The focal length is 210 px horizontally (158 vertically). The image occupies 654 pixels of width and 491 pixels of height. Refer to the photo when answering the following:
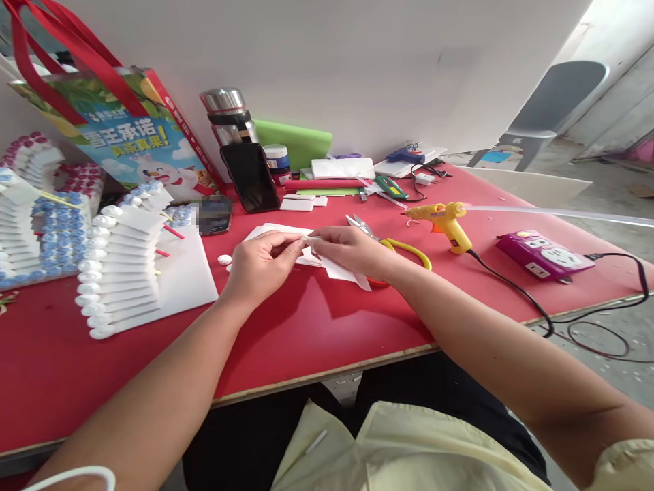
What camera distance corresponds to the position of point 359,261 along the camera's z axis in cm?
22.9

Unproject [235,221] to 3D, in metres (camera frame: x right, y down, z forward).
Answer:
(-0.192, -0.065, 0.434)

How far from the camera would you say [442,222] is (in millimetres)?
334

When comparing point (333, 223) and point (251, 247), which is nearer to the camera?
point (251, 247)

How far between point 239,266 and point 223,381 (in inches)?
6.42

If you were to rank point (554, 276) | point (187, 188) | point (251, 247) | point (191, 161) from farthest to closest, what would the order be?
1. point (187, 188)
2. point (191, 161)
3. point (554, 276)
4. point (251, 247)

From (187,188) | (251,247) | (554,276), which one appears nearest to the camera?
(251,247)

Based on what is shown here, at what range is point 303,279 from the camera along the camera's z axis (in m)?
0.321

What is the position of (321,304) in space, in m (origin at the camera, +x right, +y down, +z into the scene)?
(-0.008, 0.105, 0.286)

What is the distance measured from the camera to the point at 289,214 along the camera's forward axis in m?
0.447

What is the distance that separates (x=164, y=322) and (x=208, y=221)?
25.3 centimetres

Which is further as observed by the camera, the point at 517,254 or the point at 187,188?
the point at 187,188

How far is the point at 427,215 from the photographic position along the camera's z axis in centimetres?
35.5

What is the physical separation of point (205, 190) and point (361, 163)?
0.389 m

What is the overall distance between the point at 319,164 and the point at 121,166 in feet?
1.306

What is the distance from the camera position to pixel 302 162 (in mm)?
573

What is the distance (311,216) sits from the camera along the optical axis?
0.438 metres

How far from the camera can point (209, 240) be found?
38.2 centimetres

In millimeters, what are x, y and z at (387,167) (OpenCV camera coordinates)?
(157, -271, 560)

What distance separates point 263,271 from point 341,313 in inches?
5.13

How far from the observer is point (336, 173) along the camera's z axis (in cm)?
51.8

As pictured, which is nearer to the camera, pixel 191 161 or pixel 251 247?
pixel 251 247

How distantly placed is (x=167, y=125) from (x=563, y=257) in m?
0.654
